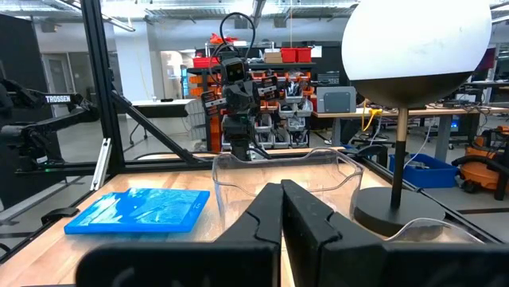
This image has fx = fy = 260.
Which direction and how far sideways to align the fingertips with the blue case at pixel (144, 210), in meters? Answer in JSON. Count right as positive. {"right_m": -0.210}
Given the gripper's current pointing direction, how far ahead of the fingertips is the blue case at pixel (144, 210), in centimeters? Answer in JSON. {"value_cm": 29.2}
